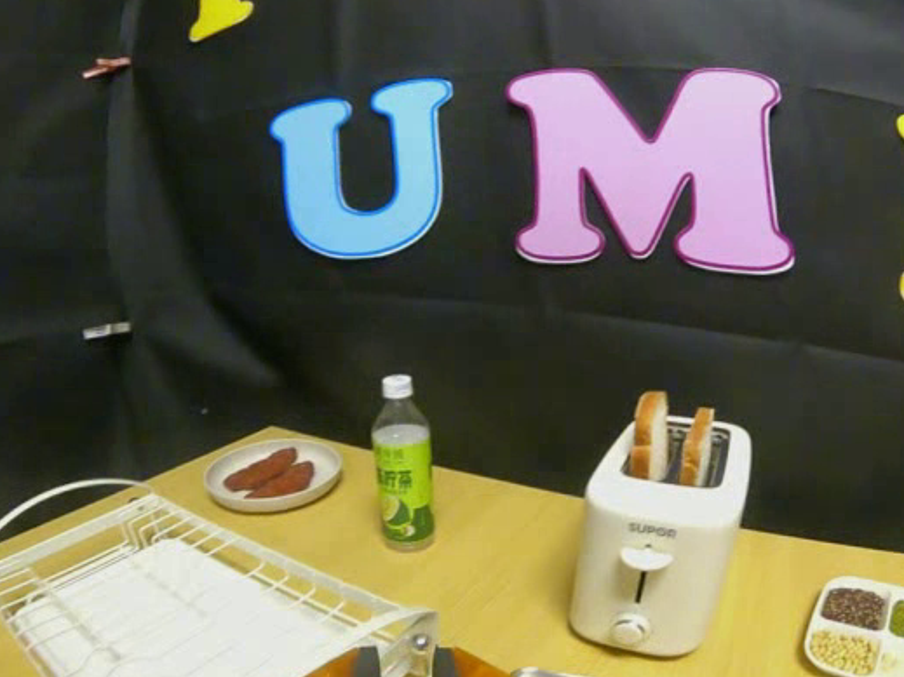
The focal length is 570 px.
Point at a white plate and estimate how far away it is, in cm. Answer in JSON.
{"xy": [255, 451], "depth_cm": 82.1}
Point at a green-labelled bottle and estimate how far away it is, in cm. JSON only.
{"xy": [403, 430], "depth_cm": 55.0}
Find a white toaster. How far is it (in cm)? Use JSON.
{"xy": [657, 543], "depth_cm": 37.1}
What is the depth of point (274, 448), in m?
0.838
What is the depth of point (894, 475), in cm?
54.7
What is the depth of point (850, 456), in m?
0.572
